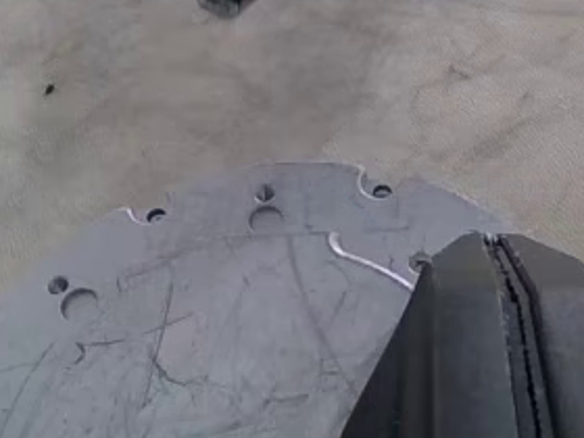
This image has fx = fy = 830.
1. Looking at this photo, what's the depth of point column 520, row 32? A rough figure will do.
17 cm.
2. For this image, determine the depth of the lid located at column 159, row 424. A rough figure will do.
11 cm.
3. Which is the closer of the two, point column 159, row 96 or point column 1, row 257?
Point column 1, row 257.
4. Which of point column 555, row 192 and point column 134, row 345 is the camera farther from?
Point column 555, row 192.
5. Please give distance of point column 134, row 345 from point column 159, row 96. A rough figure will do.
6 cm.
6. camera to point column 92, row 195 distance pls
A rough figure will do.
14 cm.
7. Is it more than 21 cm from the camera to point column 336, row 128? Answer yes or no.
No.
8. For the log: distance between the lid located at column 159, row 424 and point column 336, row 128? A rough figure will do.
7 cm.
